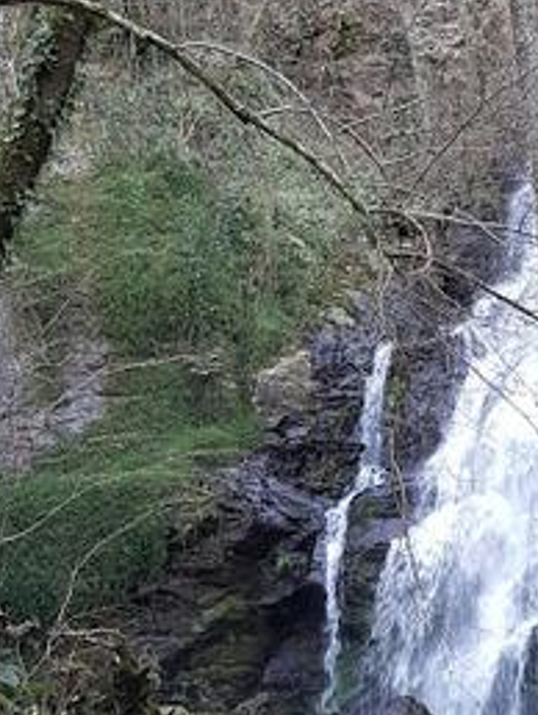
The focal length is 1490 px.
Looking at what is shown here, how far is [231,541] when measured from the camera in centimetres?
1756

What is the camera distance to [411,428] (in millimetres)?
18385

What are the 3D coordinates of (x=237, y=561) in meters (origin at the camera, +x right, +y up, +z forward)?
(-0.38, -2.41, 17.54)

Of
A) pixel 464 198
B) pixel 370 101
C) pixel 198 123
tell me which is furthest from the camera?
pixel 370 101

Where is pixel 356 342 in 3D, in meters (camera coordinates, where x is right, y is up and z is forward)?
(1.16, 0.20, 19.75)

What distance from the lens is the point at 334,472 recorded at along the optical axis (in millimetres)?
18345

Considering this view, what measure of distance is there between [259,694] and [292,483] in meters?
2.68

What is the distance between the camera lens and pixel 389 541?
17.2 meters

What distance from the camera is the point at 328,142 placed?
6.12m

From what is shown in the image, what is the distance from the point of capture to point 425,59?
2312 centimetres

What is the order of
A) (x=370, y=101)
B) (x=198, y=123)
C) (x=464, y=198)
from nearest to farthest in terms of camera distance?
(x=464, y=198), (x=198, y=123), (x=370, y=101)

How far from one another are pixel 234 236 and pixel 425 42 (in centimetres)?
583

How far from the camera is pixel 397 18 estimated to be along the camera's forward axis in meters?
24.0

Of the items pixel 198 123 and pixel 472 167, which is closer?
pixel 472 167

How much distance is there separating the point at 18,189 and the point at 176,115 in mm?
6408

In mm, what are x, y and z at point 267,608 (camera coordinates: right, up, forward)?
(-18, -2942, 17364)

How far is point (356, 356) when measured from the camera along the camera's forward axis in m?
19.6

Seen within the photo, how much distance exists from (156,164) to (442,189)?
1346 centimetres

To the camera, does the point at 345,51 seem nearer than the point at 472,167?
No

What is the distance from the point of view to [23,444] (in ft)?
59.0

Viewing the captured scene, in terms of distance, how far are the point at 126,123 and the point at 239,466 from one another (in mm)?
4320

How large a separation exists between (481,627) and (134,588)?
161 inches

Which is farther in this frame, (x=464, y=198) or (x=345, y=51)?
(x=345, y=51)
